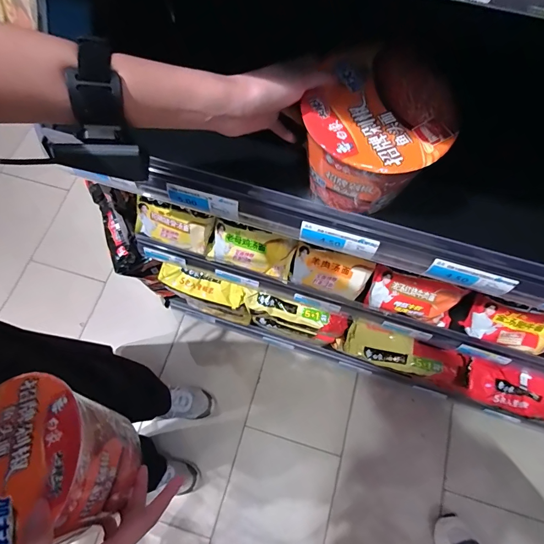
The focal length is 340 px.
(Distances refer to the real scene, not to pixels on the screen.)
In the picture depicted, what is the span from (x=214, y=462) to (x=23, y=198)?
1.316 meters

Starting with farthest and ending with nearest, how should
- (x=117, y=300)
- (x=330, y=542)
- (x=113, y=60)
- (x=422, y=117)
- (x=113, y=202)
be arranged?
(x=117, y=300), (x=330, y=542), (x=113, y=202), (x=422, y=117), (x=113, y=60)

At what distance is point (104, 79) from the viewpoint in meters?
0.250

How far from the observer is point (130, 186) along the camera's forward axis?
0.461 metres

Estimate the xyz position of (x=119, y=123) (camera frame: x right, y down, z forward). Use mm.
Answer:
(-125, -122, 281)

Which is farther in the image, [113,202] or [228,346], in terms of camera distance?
[228,346]

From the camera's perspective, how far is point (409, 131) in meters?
0.315

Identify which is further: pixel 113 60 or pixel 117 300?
pixel 117 300

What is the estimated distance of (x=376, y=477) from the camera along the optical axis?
1.034 m

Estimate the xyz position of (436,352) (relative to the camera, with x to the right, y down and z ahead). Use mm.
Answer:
(353, 172, 734)

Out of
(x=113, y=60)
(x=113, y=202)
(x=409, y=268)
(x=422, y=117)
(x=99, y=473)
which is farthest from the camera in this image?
(x=113, y=202)

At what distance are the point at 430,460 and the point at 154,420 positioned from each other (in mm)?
858

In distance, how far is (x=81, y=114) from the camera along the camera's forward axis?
0.269 m

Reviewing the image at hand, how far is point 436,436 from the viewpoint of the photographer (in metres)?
1.062

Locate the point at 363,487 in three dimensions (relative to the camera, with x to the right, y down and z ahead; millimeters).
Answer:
(273, 643, 1024)

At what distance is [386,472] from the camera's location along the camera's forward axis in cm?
103.9

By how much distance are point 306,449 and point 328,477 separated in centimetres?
9.7

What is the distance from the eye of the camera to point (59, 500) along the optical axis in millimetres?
249

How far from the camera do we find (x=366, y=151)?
1.002 feet

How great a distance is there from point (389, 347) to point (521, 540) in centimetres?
86.8

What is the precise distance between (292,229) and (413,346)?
1.455 feet

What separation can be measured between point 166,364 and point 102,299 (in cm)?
33.9
